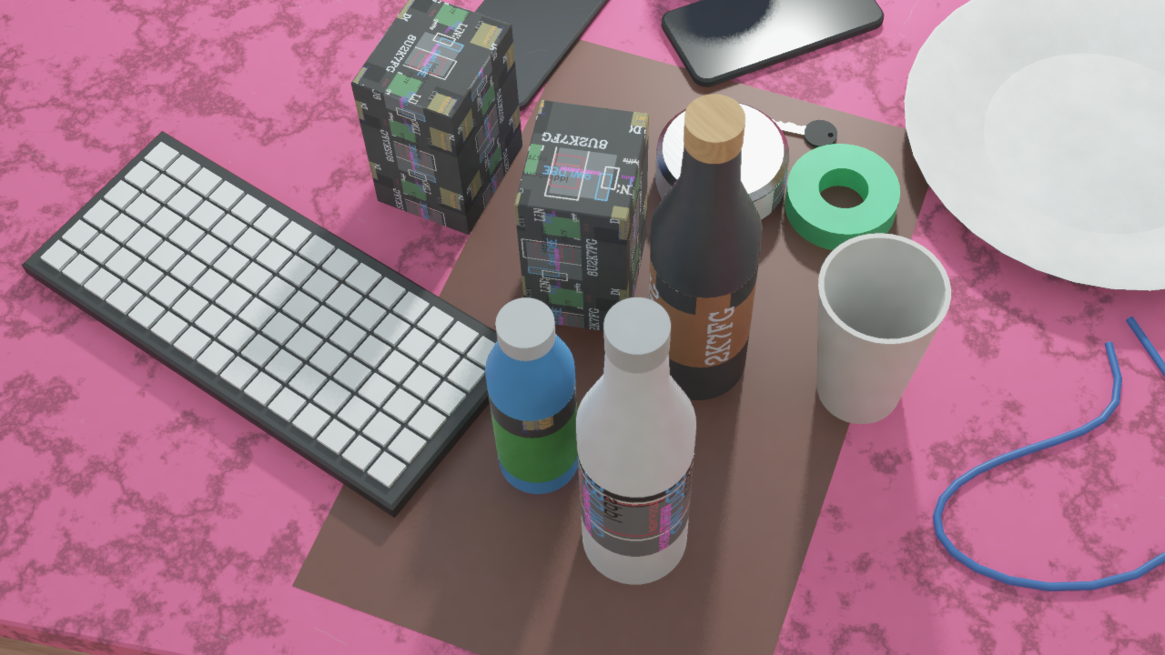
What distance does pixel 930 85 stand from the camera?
1042 mm

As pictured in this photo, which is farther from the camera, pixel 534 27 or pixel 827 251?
pixel 534 27

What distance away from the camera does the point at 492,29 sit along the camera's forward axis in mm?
942

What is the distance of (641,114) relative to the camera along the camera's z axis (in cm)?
90.1

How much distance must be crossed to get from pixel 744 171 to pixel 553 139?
0.152 meters

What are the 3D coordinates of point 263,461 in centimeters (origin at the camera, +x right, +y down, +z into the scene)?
(-18.9, 8.0, 92.9)

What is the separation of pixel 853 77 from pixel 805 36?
0.144 ft

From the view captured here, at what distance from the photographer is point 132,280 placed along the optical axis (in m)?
0.977

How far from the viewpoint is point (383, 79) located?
92.4 cm

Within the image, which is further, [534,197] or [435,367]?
[435,367]

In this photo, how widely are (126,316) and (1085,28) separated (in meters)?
0.667

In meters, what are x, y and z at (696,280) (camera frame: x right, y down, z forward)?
(0.061, -0.025, 0.831)

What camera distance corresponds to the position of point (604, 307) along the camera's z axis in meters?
0.945

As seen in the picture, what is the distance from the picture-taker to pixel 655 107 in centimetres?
106.1

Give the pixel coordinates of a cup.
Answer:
[877,306]

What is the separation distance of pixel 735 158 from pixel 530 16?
36.7 cm

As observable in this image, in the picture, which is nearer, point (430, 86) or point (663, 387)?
point (663, 387)

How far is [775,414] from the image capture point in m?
0.937
